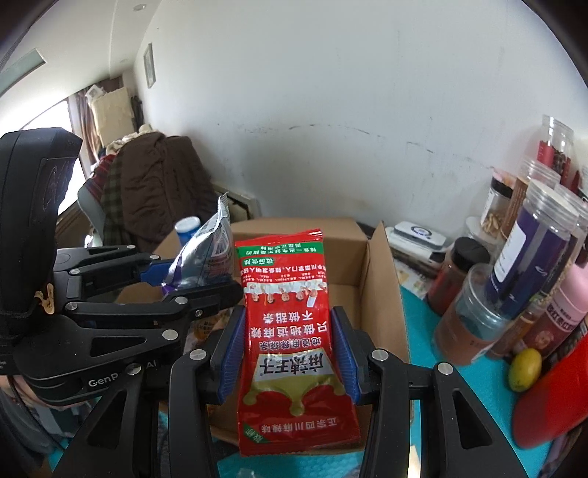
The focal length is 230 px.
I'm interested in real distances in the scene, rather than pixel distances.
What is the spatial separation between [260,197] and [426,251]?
0.603 m

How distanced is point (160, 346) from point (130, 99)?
3.046m

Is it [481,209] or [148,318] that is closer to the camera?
[148,318]

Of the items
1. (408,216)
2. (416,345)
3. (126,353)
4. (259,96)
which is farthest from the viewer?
(259,96)

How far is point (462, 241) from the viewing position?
9.34 inches

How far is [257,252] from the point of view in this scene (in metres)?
0.134

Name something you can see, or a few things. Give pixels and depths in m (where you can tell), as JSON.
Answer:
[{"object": "red snack packet", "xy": [289, 331], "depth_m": 0.111}, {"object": "small yellow-green fruit", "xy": [525, 370]}, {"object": "brown coat", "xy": [154, 183], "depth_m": 0.607}, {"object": "teal desk", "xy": [419, 353], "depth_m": 0.231}]

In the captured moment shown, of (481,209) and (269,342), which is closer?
(269,342)

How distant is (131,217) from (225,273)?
0.626 metres

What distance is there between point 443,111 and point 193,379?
0.422m

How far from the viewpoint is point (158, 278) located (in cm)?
13.8

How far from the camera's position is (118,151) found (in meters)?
0.538

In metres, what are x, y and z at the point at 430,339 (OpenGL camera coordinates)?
(0.187, -0.118, -0.243)

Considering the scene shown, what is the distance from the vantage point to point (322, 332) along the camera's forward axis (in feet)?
0.360

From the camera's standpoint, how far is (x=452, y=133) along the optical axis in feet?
0.832

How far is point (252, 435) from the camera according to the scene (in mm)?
79

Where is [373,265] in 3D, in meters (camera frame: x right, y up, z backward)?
(0.092, -0.016, -0.238)

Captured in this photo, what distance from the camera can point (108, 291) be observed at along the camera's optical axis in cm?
11.4
